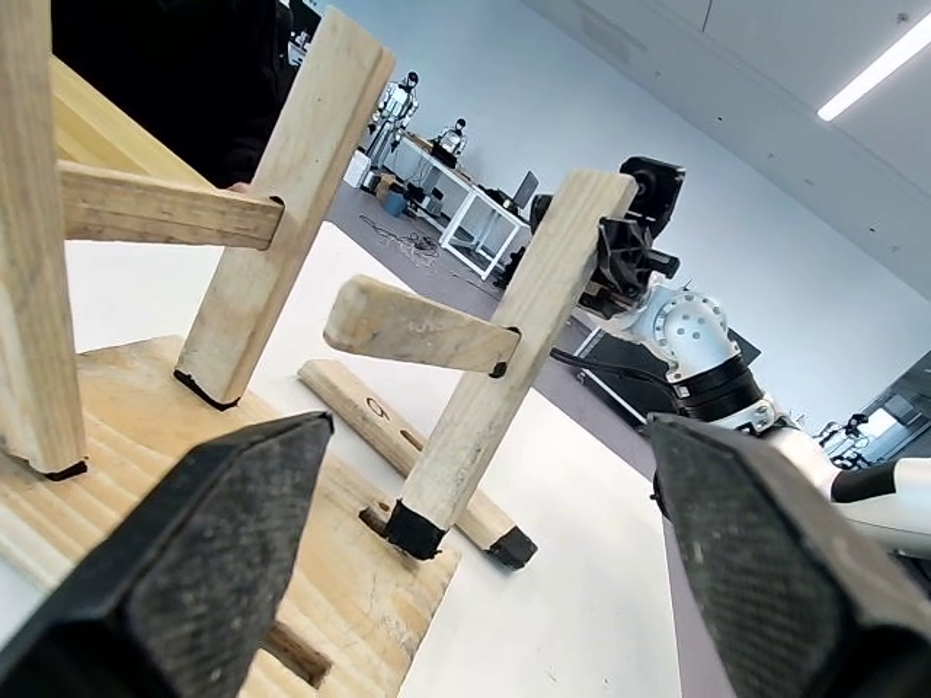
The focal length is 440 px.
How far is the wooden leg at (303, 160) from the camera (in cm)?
23.0
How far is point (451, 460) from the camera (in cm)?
25.6
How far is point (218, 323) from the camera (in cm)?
24.9
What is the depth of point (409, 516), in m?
0.260
